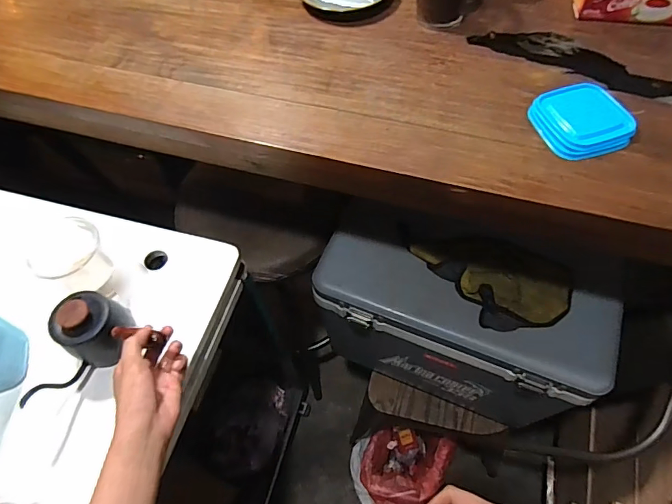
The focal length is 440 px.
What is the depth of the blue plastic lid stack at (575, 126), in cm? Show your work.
Edge pixels: (528, 121), (636, 121)
Actual size ≈ 13.0 cm
Size in the image = 636 - 528 = 108 px
Depth = focal length × actual size / size in the image = 440 × 13.0 / 108 = 53.0 cm
